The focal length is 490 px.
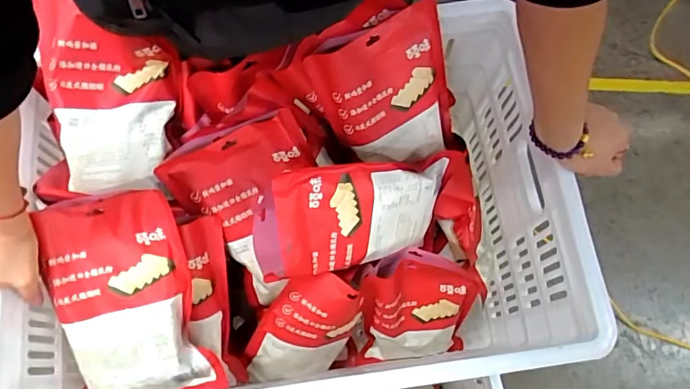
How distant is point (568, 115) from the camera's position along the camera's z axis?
505 millimetres

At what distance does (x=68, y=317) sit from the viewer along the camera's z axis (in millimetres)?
569

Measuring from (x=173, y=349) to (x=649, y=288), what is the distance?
1.157 meters

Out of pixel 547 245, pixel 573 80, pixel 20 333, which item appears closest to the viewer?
pixel 573 80

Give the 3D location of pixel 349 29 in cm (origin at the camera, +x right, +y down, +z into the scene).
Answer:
(0.5, -20.2, 60.5)

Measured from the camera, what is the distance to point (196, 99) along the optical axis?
641mm

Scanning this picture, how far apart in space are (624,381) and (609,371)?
1.50 inches

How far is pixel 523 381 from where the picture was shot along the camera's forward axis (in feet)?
4.181

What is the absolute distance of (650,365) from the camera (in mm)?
1162

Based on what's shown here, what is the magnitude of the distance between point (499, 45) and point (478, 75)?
0.300 ft

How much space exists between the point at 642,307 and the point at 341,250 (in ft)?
3.152

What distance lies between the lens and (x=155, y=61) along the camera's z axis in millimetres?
608

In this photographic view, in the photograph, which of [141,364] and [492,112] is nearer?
[141,364]

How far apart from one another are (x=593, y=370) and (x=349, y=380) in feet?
2.883

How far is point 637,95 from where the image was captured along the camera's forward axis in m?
1.461

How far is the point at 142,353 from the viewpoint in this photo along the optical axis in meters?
0.587

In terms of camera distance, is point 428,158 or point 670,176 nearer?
point 428,158

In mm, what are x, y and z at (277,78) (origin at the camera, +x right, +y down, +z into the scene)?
(-85, -146, 619)

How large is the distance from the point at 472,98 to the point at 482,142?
0.074 metres

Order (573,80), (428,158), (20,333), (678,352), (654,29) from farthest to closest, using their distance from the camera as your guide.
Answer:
1. (654,29)
2. (678,352)
3. (428,158)
4. (20,333)
5. (573,80)

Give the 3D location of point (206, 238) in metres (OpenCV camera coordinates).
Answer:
(-0.181, 0.058, 0.638)

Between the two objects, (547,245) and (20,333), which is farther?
(547,245)

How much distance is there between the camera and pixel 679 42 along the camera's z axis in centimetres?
134.7
